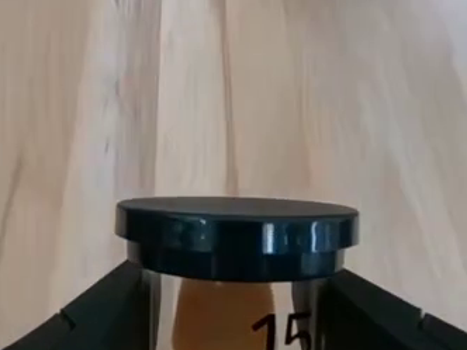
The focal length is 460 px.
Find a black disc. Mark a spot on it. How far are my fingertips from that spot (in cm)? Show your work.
Where the fingertips would meet: at (224, 273), depth ~ 10.9 cm
Black disc: at (213, 238), depth ~ 7.5 cm
Ahead = object depth - fingertip depth = 7.5 - 10.9 = -3.4 cm
Right of the fingertips ~ -0.5 cm
Down from the fingertips ~ -1.2 cm
Total distance = sqrt(ahead**2 + right**2 + down**2) = sqrt((-3.4)**2 + (-0.5)**2 + (-1.2)**2) = 3.6 cm
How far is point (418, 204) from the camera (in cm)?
27.9
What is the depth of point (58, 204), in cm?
22.5
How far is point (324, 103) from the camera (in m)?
0.301
